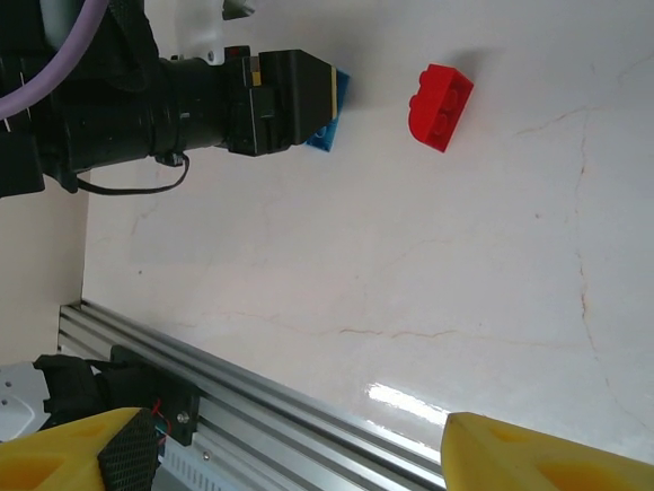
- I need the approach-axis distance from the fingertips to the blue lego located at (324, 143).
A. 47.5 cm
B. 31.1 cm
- B
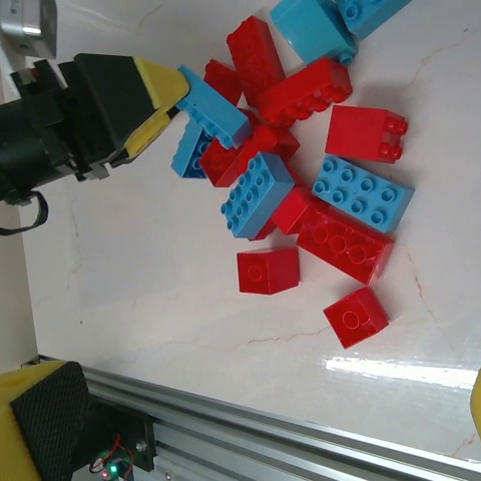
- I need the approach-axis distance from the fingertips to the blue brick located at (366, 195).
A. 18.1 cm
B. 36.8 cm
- A
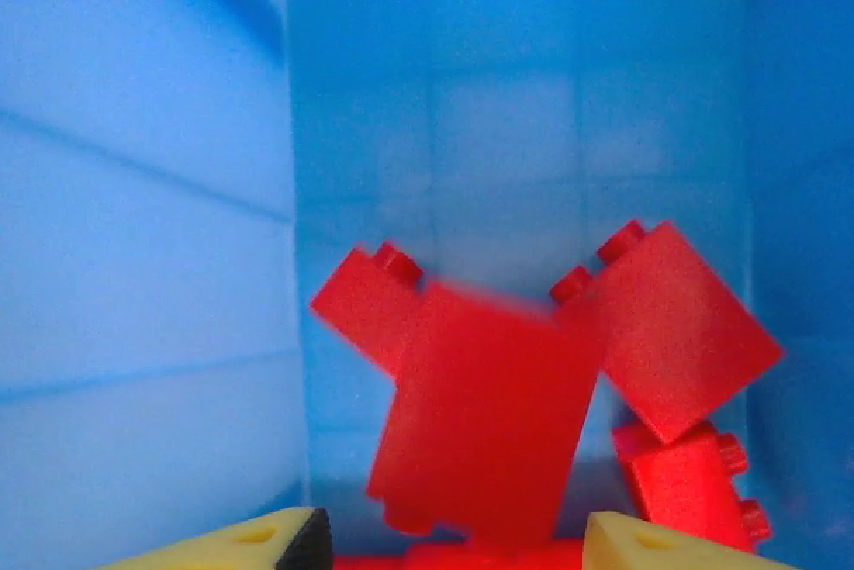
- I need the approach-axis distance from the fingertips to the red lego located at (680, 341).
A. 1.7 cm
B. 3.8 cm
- B
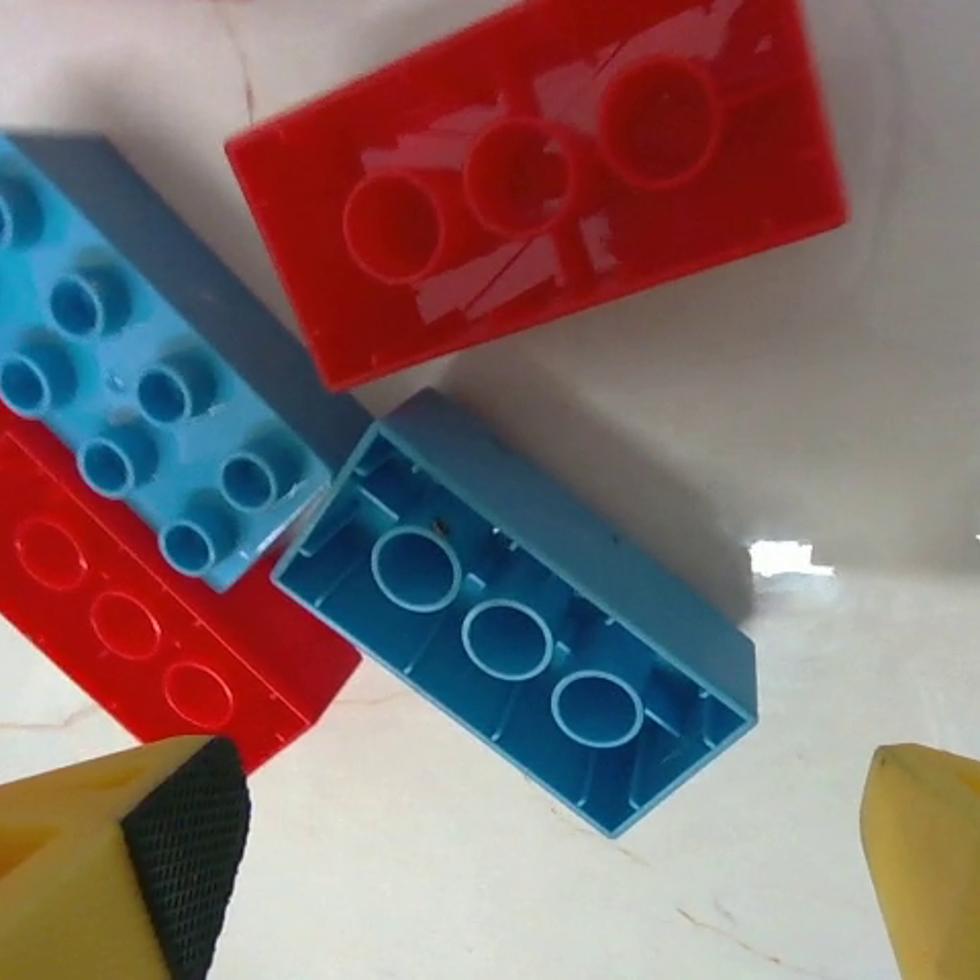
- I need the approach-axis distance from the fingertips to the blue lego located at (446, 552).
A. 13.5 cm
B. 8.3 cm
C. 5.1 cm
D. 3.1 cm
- D
